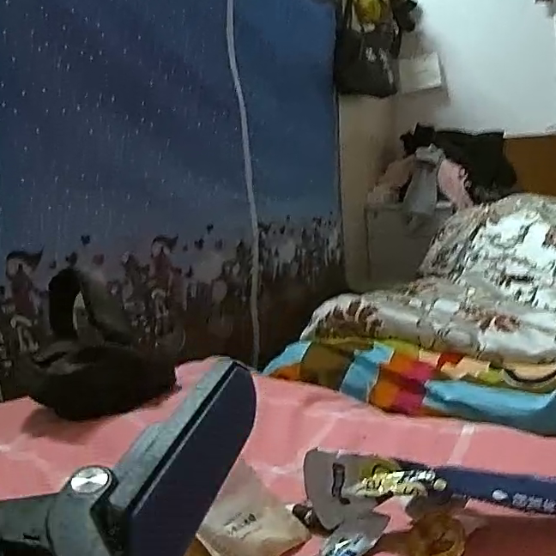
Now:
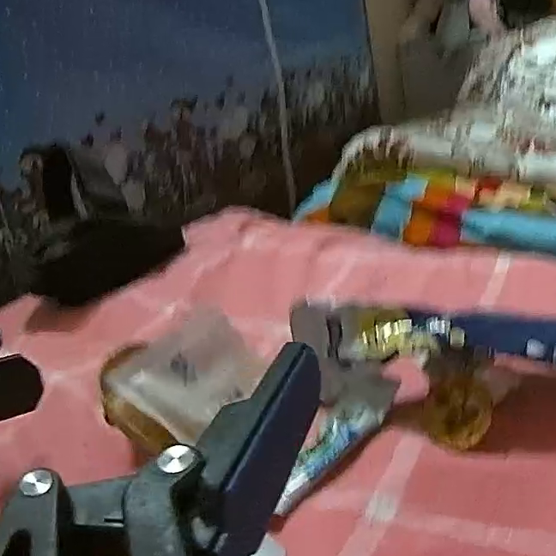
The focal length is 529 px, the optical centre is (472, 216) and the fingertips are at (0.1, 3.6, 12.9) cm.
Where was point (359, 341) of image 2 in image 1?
[360, 483]
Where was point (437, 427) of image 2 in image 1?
[420, 552]
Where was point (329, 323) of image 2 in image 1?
[335, 467]
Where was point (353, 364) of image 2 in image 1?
[351, 501]
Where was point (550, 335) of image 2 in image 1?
[512, 484]
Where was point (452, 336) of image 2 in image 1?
[436, 482]
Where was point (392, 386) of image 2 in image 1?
[383, 520]
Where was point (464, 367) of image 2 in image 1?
[442, 507]
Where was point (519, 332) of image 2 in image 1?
[486, 482]
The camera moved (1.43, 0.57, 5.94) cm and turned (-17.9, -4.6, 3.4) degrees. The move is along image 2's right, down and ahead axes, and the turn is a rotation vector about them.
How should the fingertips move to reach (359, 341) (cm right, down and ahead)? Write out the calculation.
Same point in image 1: (360, 483)
Lens distortion: too large to triangulate
Depth by eye ≈ 19.3 cm
Right of the camera ≈ -4.3 cm
Down from the camera ≈ 4.7 cm
From the fingertips = (right, down, depth) - fingertips = (-4.3, 4.7, 19.3) - (0.1, 3.6, 12.9) = (-4.4, 1.1, 6.4) cm
Would the fingertips close on that exact spot? no
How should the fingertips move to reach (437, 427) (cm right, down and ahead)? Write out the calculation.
Same point in image 1: (420, 552)
Lens distortion: too large to triangulate
Depth by eye ≈ 18.1 cm
Right of the camera ≈ -1.3 cm
Down from the camera ≈ 7.6 cm
From the fingertips = (right, down, depth) - fingertips = (-1.3, 7.6, 18.1) - (0.1, 3.6, 12.9) = (-1.4, 4.0, 5.2) cm
Would the fingertips close on that exact spot? no
